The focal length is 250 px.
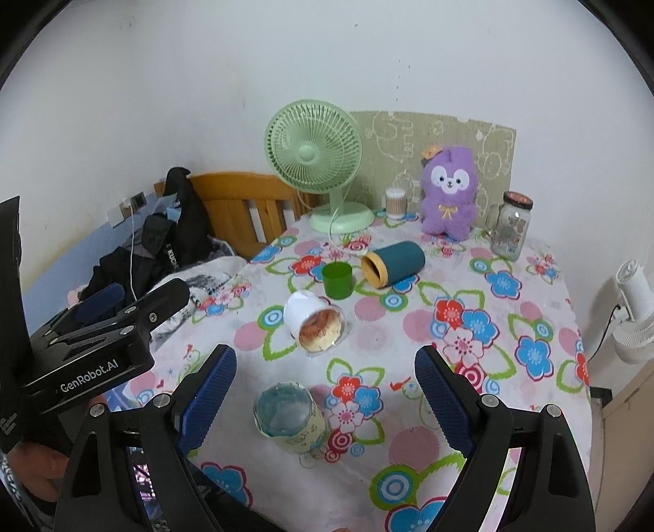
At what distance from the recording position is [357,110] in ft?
1.80

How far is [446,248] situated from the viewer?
51.7 cm

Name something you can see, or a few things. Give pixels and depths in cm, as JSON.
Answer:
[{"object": "green plastic cup", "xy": [337, 280], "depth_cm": 40.8}, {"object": "toppled teal cylinder", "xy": [393, 262], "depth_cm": 42.0}, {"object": "flowered tablecloth", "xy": [482, 327], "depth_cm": 33.9}, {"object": "white paper tub", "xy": [314, 327], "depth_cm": 38.4}]

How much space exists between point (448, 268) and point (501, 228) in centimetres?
16.1

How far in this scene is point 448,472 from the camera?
0.628ft

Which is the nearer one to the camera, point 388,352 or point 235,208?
point 388,352

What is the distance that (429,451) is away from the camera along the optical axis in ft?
0.71

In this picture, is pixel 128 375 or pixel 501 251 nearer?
pixel 128 375

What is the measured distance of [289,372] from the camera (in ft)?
1.08

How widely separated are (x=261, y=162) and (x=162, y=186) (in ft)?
2.40

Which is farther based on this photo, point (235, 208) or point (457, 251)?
point (235, 208)

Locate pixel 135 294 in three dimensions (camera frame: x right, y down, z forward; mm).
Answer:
(-756, 58, 795)

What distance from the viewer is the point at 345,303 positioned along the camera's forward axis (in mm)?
426

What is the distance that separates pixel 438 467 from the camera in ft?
0.65

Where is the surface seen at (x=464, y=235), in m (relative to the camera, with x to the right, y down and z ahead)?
(0.332, -0.106, 0.526)

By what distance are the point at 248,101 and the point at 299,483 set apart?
94.1cm

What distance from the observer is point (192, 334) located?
39.9 cm

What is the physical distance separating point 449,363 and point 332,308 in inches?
7.13
